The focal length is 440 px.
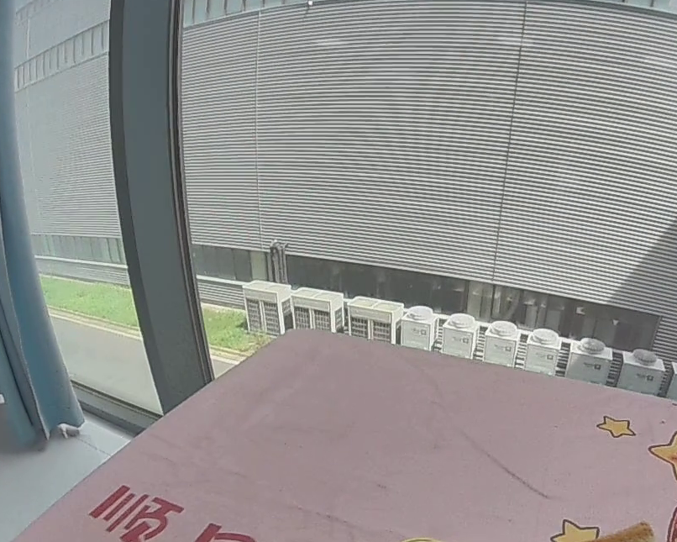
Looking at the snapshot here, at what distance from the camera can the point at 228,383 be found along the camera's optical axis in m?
0.46

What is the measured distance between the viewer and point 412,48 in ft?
2.65

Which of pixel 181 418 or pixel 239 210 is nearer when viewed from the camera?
pixel 181 418

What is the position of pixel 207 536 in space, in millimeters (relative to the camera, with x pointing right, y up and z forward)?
(-98, -168, 266)

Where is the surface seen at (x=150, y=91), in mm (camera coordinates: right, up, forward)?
(-490, 463, 1143)

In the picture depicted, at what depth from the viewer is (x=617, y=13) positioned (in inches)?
23.62

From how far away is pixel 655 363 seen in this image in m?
0.66

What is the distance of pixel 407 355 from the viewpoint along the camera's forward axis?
501 mm

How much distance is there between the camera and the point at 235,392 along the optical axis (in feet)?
1.45

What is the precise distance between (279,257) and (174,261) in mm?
365

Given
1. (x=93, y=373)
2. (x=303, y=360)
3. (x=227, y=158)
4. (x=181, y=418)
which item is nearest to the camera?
(x=181, y=418)

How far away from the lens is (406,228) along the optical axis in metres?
0.90

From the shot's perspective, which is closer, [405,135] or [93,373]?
[405,135]

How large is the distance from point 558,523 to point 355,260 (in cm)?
78.5

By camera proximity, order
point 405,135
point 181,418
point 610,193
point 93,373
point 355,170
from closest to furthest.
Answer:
point 181,418 < point 610,193 < point 405,135 < point 355,170 < point 93,373

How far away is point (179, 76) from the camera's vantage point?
1.17 metres

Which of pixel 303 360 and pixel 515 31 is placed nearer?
pixel 303 360

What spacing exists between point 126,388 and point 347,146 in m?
1.42

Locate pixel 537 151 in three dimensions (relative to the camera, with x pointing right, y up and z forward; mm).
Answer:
(333, 224, 726)

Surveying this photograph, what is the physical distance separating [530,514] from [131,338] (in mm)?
1635

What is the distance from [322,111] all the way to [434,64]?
258 mm

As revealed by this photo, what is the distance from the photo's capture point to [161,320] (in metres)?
1.27

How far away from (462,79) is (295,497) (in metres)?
0.74
